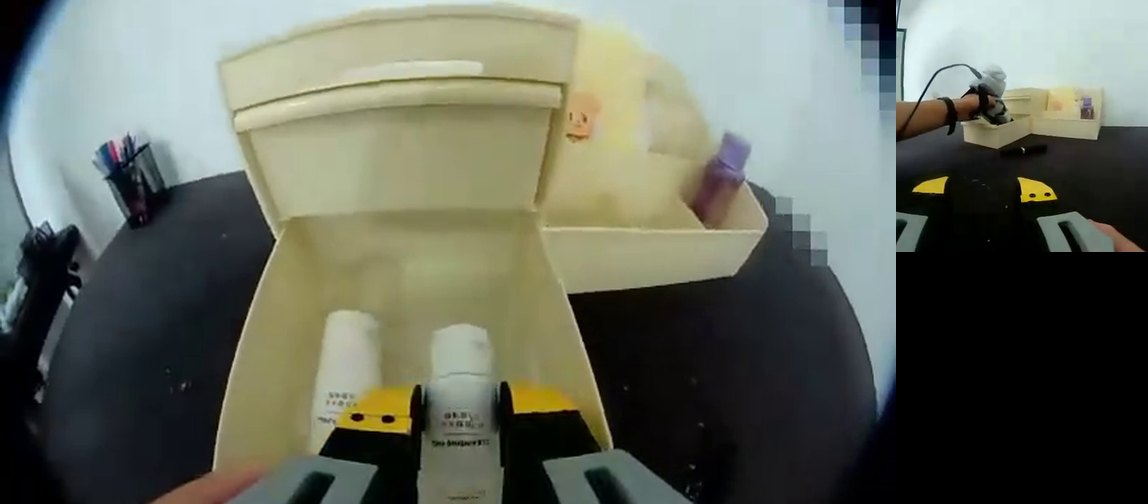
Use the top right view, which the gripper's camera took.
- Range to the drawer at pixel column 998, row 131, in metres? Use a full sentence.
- The depth of the drawer at pixel column 998, row 131 is 0.346 metres.
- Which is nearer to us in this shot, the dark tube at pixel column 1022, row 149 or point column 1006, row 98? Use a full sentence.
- Weighing the dark tube at pixel column 1022, row 149 against point column 1006, row 98 for camera distance, the nearer is the dark tube at pixel column 1022, row 149.
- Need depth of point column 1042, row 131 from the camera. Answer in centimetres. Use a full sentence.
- Along the camera's viewing axis, point column 1042, row 131 is 46.8 centimetres out.
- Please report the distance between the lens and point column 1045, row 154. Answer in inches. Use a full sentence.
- From where the picture was taken, point column 1045, row 154 is about 12.2 inches away.
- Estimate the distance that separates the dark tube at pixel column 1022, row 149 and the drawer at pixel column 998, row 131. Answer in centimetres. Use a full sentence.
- In the real scene, the dark tube at pixel column 1022, row 149 and the drawer at pixel column 998, row 131 are separated by 7.7 centimetres, point to point.
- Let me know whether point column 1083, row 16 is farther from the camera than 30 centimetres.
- yes
